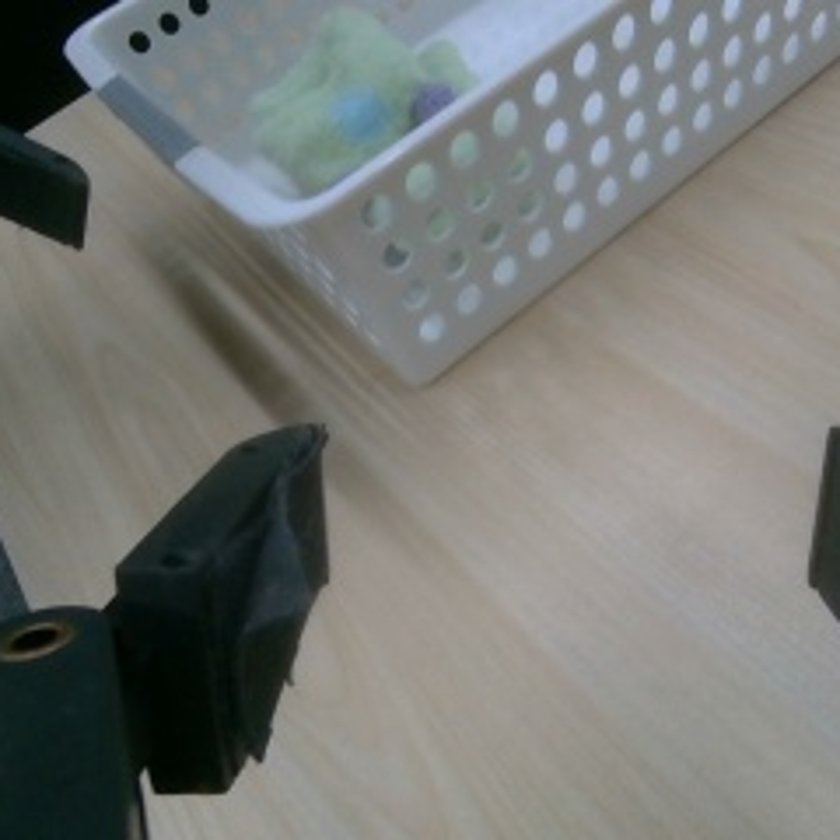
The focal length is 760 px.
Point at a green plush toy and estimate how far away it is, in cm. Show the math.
Location: (362, 89)
Endpoints: (261, 153), (404, 45)
Apparent size = √((404 - 261)² + (153 - 45)²) = 179 px
Physical size ≈ 6.8 cm
Distance from the camera = focal length × physical size / apparent size = 760 × 6.8 / 179 = 28.9 cm
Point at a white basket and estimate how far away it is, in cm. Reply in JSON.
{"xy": [628, 85], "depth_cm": 22.4}
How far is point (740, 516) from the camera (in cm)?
19.5
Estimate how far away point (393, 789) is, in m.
0.181
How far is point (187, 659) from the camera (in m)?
0.066
